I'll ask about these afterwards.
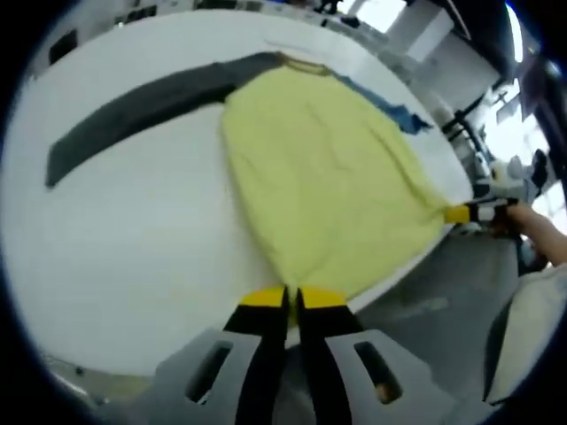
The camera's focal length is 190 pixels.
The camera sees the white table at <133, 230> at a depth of 0.119 meters.
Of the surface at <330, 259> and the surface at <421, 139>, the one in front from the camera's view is the surface at <330, 259>.
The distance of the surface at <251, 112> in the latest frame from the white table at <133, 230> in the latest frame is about 0.183 meters.
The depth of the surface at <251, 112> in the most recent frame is 0.205 meters.
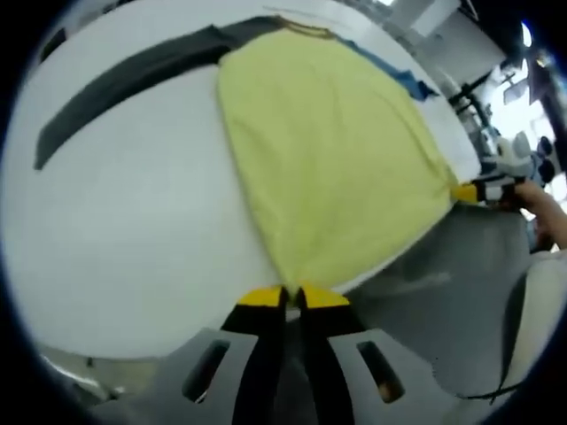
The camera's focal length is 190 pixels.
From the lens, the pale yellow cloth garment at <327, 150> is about 0.168 meters away.
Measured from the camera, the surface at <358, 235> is 0.156 meters away.
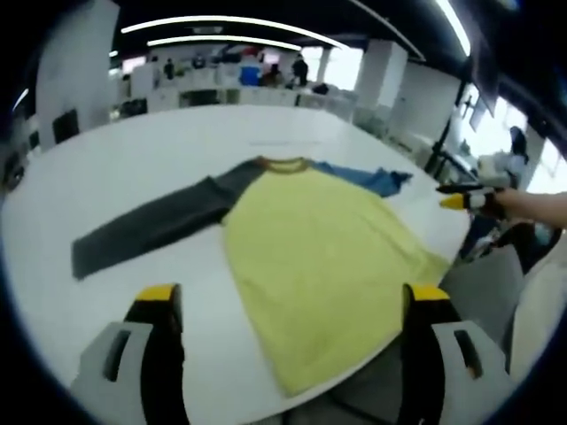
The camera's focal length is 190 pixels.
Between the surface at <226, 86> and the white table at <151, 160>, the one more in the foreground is the white table at <151, 160>.
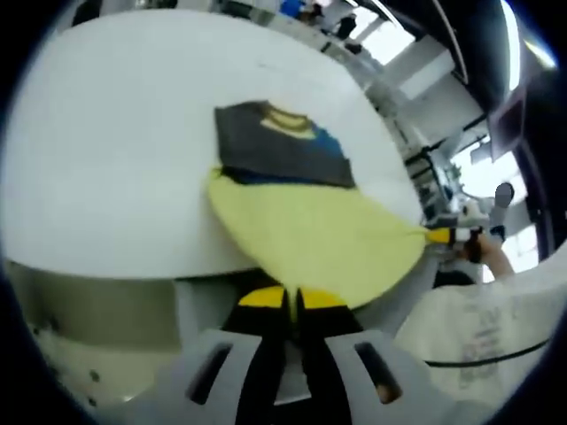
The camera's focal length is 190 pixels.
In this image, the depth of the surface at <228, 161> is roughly 0.274 meters.
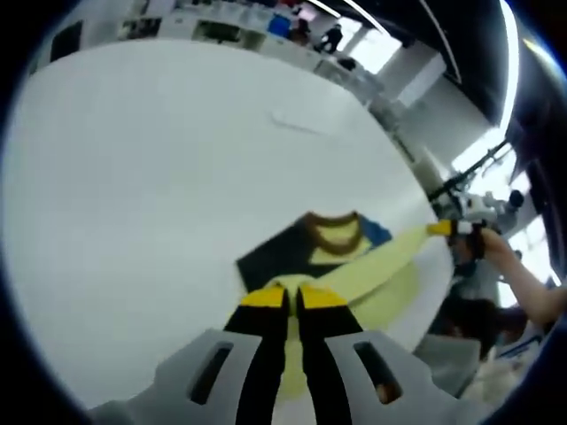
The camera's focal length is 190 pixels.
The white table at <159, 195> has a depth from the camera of 0.190 meters.
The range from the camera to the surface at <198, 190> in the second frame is 0.125 meters.
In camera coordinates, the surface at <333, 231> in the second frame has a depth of 0.149 meters.
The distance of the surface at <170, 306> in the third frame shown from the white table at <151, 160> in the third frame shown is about 0.472 meters.
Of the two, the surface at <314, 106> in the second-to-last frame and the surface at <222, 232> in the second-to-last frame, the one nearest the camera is the surface at <222, 232> in the second-to-last frame.
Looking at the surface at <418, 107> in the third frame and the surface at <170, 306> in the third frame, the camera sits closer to the surface at <170, 306> in the third frame.
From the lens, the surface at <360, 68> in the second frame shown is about 0.249 meters away.
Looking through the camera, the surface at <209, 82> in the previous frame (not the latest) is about 0.335 meters away.
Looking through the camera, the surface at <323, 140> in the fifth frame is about 0.450 meters away.
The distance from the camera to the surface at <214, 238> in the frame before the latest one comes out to 0.235 meters.
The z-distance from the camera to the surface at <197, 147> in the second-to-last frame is 0.268 meters.
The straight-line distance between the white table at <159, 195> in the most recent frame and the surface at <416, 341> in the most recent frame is 0.540 meters.
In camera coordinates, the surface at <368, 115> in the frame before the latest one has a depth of 0.798 meters.
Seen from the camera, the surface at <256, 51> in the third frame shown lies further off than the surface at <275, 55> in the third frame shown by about 1.376 meters.
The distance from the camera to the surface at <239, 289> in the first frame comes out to 0.136 meters.
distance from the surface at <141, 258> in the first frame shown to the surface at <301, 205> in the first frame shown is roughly 0.148 meters
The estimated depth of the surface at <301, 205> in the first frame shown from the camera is 0.165 meters.
